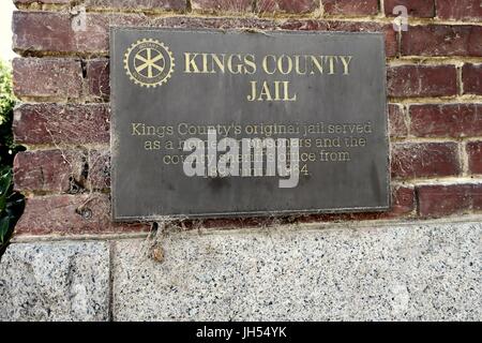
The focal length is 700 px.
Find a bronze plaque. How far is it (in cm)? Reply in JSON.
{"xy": [247, 122], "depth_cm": 113.8}
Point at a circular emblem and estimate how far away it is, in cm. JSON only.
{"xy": [149, 62], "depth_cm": 111.0}
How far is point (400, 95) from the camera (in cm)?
119.5
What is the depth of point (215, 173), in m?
1.129
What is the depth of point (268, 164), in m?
1.140
